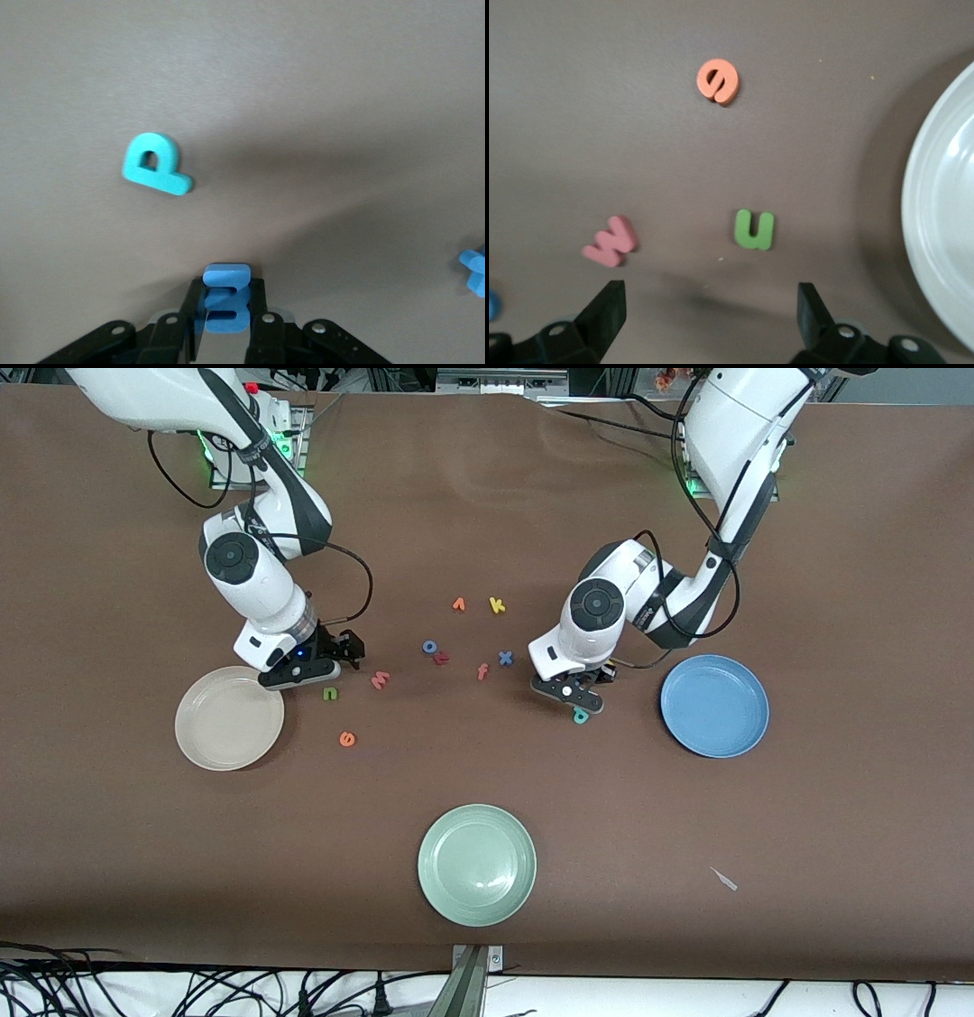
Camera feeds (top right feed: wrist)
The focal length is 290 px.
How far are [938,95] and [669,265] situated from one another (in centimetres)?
20.0

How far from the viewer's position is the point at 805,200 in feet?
0.612

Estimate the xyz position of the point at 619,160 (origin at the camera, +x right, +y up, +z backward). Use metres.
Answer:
(-0.078, 0.016, -0.199)

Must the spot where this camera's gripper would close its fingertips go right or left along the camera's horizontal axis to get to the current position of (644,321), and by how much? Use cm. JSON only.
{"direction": "left", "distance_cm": 5.0}

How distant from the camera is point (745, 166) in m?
0.190

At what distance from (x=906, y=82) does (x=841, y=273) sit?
0.125 m

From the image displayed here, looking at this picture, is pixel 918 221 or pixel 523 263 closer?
pixel 918 221

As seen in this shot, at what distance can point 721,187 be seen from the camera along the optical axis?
0.630 feet

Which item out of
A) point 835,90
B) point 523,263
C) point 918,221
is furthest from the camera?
point 523,263

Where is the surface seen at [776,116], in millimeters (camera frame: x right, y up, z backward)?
(28, 43, -187)

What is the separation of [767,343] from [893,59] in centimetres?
19.7

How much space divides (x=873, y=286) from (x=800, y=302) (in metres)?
0.071

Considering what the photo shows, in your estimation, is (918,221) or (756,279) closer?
(918,221)

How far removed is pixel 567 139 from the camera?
0.202 meters

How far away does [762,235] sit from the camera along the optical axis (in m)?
0.185

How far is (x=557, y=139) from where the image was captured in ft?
0.666

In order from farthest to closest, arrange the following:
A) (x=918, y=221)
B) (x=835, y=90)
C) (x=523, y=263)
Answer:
1. (x=523, y=263)
2. (x=835, y=90)
3. (x=918, y=221)

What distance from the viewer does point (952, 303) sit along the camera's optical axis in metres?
0.167

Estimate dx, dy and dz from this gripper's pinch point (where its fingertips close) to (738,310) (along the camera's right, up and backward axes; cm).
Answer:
(1.4, -2.4, -3.0)

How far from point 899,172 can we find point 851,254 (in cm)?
5.8

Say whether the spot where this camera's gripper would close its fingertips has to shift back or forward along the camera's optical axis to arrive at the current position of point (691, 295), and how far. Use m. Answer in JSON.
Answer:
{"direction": "forward", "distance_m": 0.032}

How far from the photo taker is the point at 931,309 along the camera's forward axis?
0.180 metres

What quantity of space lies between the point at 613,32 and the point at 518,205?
0.454ft

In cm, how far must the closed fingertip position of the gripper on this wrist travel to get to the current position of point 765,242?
4.4

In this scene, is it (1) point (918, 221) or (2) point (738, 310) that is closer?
(1) point (918, 221)

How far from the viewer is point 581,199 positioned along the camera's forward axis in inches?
7.97

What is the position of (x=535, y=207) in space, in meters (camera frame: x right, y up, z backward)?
(-0.140, -0.017, -0.206)
